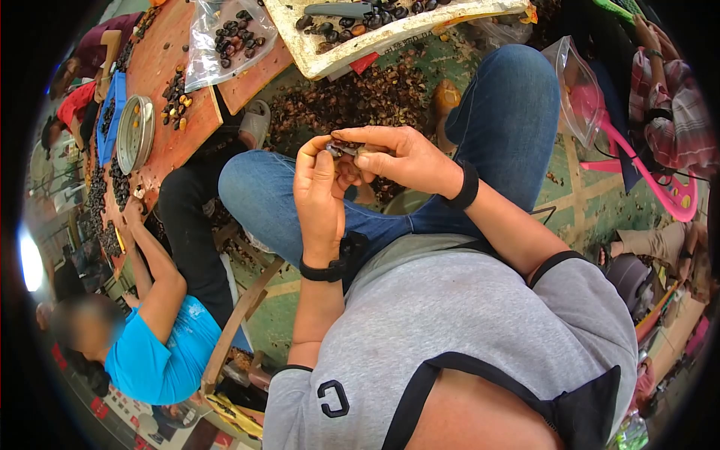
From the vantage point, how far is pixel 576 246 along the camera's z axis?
2.400 feet

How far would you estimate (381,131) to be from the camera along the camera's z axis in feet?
0.767

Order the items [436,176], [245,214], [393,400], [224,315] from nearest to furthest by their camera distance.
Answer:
[393,400] → [436,176] → [245,214] → [224,315]

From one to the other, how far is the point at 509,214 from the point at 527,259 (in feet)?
0.248

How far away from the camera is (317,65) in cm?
28.6

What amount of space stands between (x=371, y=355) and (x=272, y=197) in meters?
0.281

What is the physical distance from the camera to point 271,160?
0.363 metres

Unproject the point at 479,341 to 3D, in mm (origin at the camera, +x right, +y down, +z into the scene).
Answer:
(91, 100, 169)

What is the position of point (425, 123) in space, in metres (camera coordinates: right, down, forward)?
(0.158, -0.328, 0.665)

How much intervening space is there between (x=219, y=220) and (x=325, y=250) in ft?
2.910

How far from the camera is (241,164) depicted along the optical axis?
1.086 ft

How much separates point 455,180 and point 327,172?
14.3 cm

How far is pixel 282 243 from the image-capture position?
14.47 inches

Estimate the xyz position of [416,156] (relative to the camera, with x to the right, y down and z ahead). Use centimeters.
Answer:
(4.2, -7.4, 23.0)

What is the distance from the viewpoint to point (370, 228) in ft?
1.384

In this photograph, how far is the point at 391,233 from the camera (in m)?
0.412

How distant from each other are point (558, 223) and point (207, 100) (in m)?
1.183

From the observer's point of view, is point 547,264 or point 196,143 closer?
point 547,264

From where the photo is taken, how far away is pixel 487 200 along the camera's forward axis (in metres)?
0.251

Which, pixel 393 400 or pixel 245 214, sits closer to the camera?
pixel 393 400

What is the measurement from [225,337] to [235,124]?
2.365ft

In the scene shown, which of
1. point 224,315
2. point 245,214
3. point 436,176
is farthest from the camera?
point 224,315
